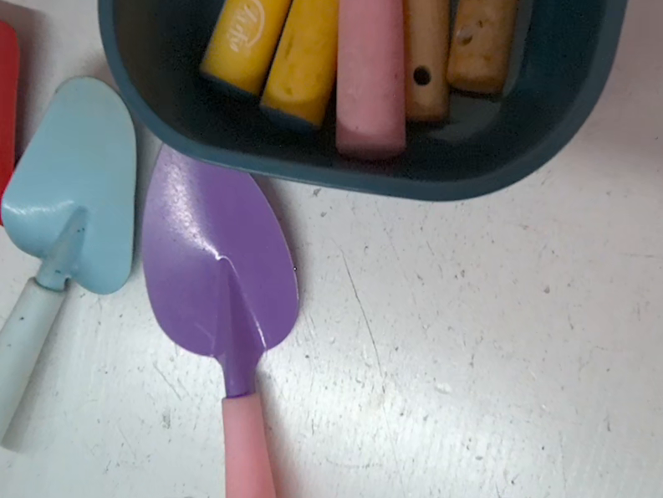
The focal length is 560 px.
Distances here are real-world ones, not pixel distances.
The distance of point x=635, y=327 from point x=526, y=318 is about 4.3 cm.
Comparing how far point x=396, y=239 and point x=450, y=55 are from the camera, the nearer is point x=450, y=55.
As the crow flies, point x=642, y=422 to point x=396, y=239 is 12.2 cm.
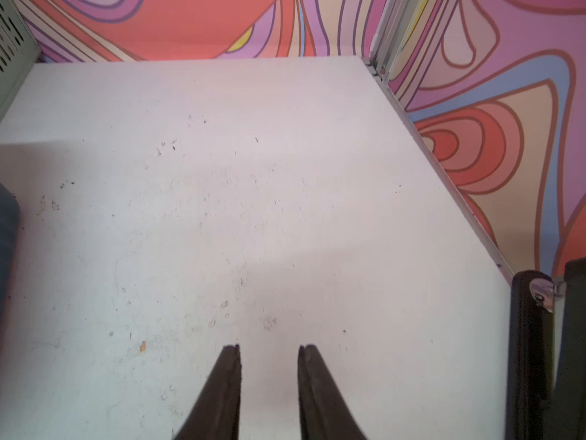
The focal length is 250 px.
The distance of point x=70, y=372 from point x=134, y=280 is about 6.7 cm.
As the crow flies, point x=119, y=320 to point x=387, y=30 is 52.9 cm.
